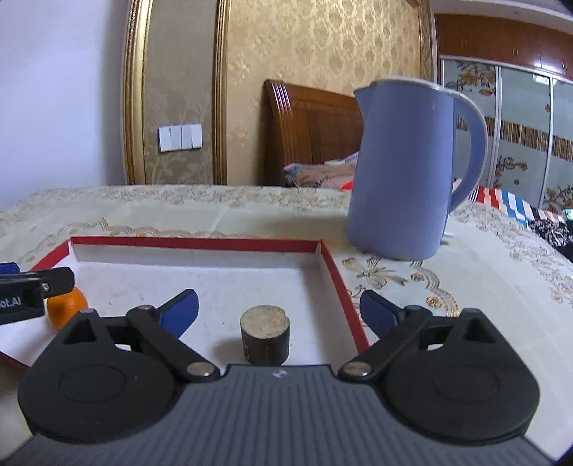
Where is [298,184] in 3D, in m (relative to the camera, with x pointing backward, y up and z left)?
(-1.084, 0.181, -0.075)

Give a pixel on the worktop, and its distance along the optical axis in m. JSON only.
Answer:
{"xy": [465, 279], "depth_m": 0.270}

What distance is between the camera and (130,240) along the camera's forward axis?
0.899ft

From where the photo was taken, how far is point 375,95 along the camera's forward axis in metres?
0.296

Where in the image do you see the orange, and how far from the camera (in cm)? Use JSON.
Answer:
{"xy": [66, 310], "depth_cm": 16.6}

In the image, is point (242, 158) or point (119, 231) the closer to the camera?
point (119, 231)

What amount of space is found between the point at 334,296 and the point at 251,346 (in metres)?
0.095

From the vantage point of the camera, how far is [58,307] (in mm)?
162

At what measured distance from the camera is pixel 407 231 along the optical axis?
0.312m

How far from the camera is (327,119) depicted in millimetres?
1335

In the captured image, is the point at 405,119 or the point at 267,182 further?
the point at 267,182

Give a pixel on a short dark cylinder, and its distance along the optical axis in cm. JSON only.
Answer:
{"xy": [264, 338], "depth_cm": 15.6}

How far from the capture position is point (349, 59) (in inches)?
56.36

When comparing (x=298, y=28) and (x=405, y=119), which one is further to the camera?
(x=298, y=28)

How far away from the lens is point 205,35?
2.693 feet

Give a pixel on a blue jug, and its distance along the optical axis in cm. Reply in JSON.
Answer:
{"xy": [405, 172], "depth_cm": 29.7}

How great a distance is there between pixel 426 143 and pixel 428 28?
304.1cm

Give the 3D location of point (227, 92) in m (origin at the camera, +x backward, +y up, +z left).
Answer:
(-1.022, 0.578, 0.222)

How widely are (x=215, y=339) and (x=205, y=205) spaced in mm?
329

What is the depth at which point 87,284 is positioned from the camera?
0.779 feet

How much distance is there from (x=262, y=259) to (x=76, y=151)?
90.6 centimetres
